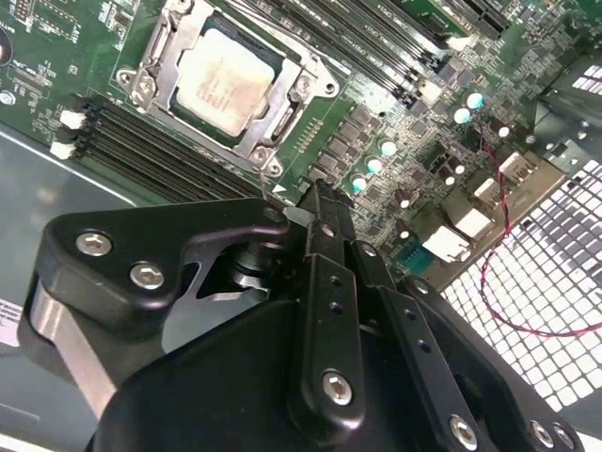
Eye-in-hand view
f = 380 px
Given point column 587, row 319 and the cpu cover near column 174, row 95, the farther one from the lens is the cpu cover near column 174, row 95.
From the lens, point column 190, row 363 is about 6.2 cm away.
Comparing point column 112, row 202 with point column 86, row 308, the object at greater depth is point column 112, row 202.
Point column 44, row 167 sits 21.1 cm from the camera.
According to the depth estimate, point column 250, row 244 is 10.4 cm from the camera.
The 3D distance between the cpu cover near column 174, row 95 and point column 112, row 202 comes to 7.5 cm.
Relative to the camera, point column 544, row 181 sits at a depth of 19.0 cm.
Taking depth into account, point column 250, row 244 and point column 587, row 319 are 13.4 cm apart.
